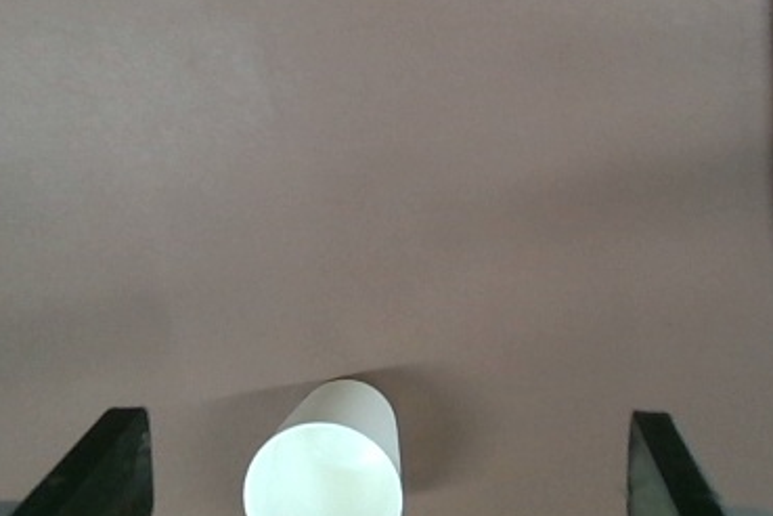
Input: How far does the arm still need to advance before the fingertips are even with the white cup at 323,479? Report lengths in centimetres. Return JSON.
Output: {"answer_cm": 28.5}
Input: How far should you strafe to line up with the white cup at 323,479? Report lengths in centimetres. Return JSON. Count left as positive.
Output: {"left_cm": 5.7}
